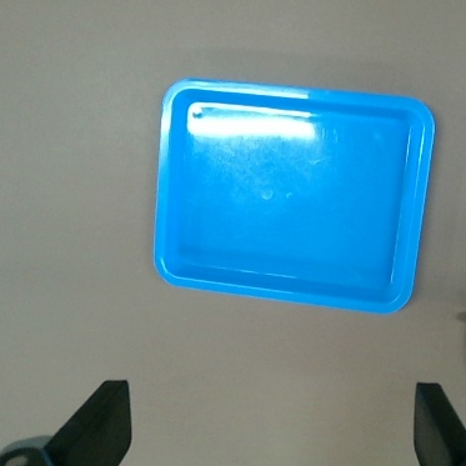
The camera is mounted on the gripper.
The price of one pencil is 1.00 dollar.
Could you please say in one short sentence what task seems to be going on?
A gripper seems to be positioned near an empty blue tray, perhaps to pick it up or place something in it.
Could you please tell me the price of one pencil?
1.00 dollar
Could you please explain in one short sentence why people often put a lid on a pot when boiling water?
A lid traps heat, so the water boils faster.
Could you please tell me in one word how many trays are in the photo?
One
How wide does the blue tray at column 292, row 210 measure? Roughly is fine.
33 cm
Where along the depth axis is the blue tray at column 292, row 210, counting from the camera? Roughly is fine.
63 cm
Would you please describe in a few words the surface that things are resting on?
A plain, smooth greyish-beige surface
